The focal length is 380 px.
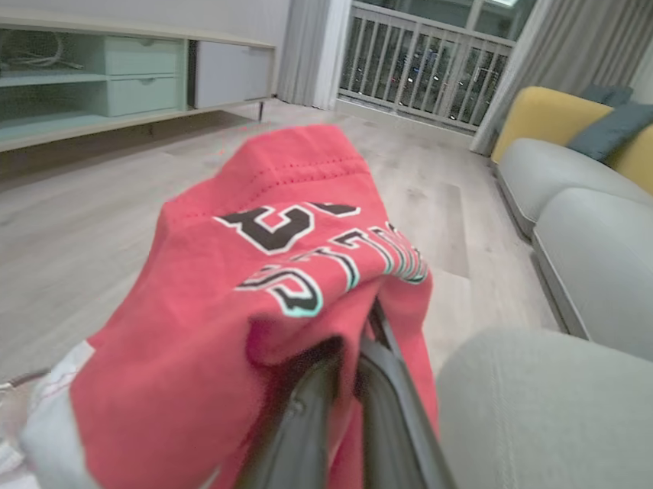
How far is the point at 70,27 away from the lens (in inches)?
48.36

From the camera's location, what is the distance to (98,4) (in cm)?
162.4

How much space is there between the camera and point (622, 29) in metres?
3.08

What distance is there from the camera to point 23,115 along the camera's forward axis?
4.472 ft

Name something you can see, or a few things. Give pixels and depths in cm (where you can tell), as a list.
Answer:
- garment [252, 262]
- low cabinet [46, 88]
- seat [581, 414]: 37.5 cm

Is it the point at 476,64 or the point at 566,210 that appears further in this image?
the point at 476,64

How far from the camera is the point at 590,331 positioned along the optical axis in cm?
97.2

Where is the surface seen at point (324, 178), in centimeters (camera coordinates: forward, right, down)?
(11.3, 0.0, -1.9)

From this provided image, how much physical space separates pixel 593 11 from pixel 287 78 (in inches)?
111.24

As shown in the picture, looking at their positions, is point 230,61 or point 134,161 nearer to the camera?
point 134,161

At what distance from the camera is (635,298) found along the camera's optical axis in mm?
848

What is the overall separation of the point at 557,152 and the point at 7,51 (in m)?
2.56

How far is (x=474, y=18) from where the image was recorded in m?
3.79

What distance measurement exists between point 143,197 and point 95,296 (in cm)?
58.1

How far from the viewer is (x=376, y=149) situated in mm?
2927

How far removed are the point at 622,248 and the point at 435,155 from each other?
2.35 metres

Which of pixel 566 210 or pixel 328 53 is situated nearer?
pixel 566 210

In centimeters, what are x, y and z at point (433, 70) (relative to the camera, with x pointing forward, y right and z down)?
(396.7, 114.7, -186.3)
